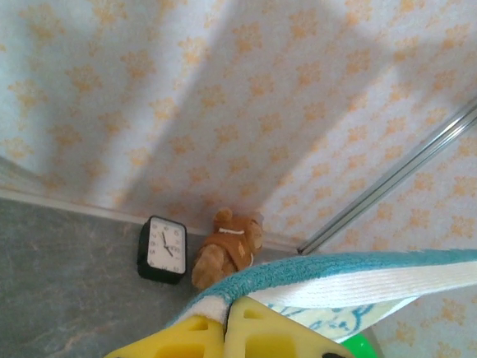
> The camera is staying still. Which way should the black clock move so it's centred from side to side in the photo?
right
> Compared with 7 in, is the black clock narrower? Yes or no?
yes
